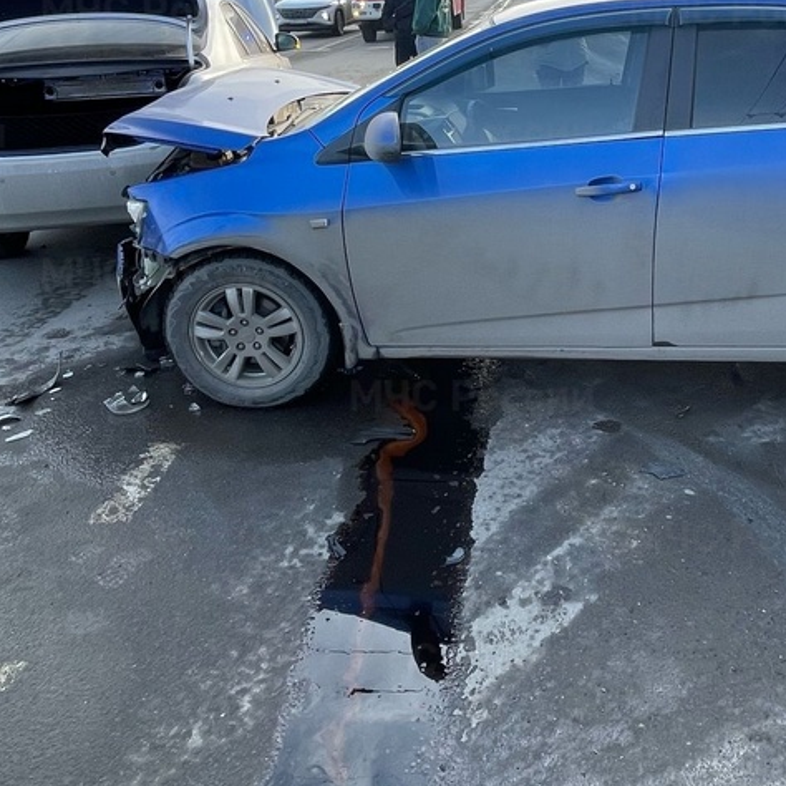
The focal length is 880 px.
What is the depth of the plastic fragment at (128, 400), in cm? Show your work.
Edge pixels: (107, 411), (147, 392)
Real span ≈ 20.3 cm
Span in the image = sqrt((147 - 107)^2 + (411 - 392)^2) = 44 px
Distance from the camera = focal length * real span / span in the image = 880 * 20.3 / 44 = 406.0 cm
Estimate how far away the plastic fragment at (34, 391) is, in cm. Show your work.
Edge pixels: (6, 406), (64, 355)
Real span ≈ 36.5 cm
Span in the image = sqrt((64 - 6)^2 + (406 - 355)^2) = 77 px
Distance from the camera = focal length * real span / span in the image = 880 * 36.5 / 77 = 417.1 cm
